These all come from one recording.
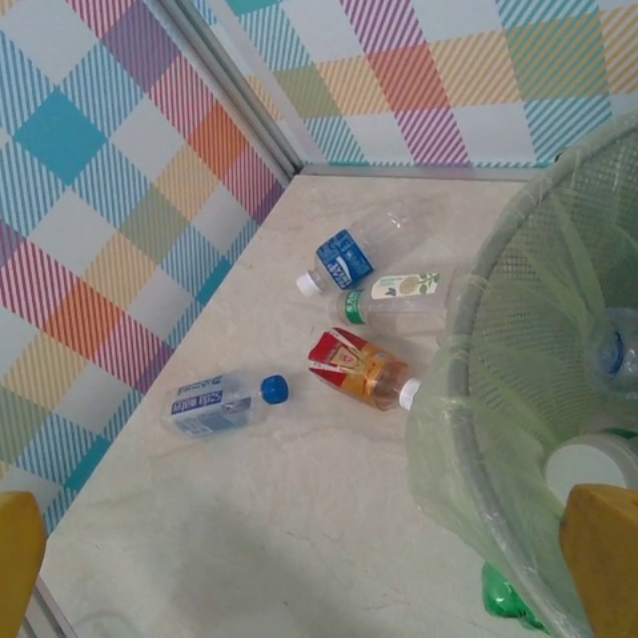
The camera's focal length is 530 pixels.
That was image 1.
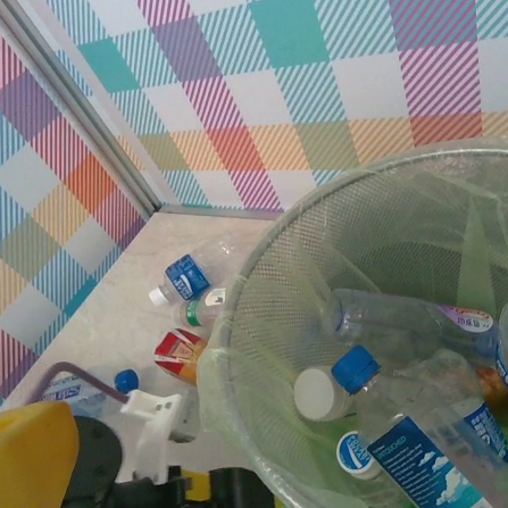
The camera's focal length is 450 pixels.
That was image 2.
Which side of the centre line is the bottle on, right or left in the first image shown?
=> left
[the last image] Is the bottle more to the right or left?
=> right
